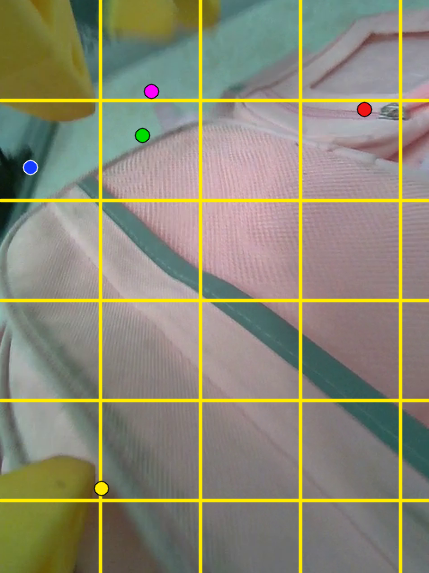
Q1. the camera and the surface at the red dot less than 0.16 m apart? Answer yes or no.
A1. No

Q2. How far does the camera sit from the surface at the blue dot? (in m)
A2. 0.500 m

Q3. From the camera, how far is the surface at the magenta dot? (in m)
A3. 0.511 m

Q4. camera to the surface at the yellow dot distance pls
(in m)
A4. 0.096 m

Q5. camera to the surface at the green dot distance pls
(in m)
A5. 0.430 m

